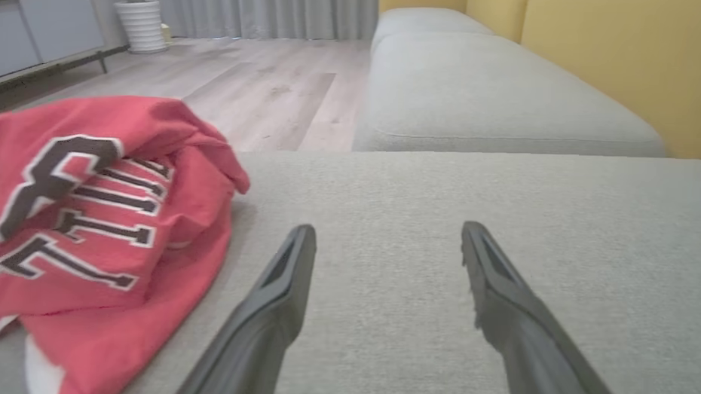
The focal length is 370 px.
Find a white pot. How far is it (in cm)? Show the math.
Position in the image: (139, 14)
Endpoints: (124, 29), (160, 22)
Size in the image = √((160 − 124)² + (29 − 22)²) = 37 px
Real size ≈ 28.2 cm
Depth = focal length × real size ÷ size in the image = 370 × 28.2 ÷ 37 = 282.0 cm
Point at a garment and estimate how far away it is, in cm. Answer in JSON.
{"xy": [109, 176], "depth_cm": 22.6}
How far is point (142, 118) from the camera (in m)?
0.244
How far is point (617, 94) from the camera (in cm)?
85.7
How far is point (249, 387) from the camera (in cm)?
6.4
